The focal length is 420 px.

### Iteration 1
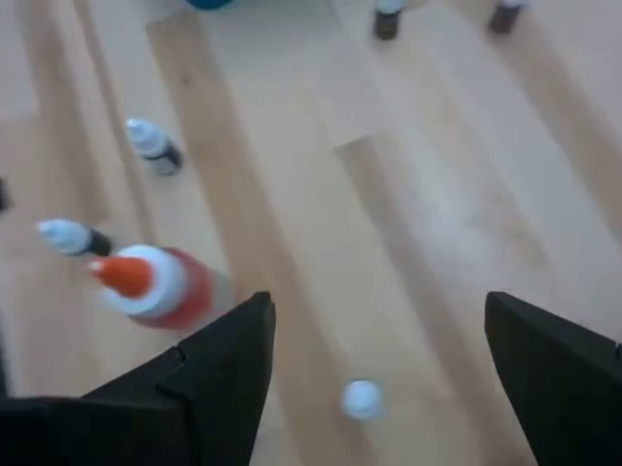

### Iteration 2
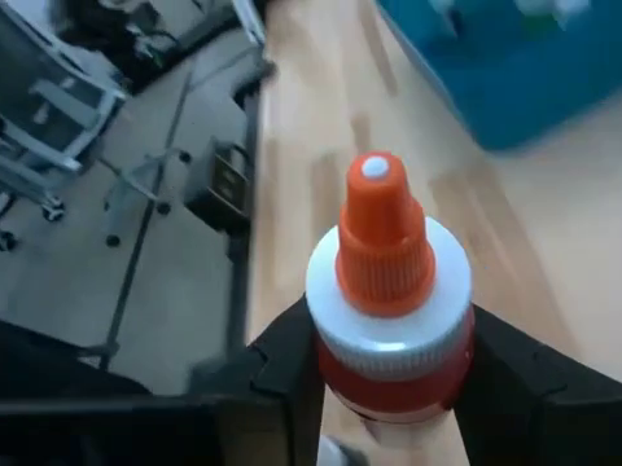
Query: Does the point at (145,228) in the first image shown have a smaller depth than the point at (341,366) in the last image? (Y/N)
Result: N
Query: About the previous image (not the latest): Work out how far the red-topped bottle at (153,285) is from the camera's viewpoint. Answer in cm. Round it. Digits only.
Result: 16
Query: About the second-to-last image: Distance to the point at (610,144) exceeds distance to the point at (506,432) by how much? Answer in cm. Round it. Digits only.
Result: 4
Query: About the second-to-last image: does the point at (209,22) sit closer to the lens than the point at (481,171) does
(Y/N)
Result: N
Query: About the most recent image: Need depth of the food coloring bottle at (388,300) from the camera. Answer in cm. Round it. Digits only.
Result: 7
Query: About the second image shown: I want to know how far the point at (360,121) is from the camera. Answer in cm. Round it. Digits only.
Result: 34
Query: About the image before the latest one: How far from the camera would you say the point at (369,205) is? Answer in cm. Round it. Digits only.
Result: 26
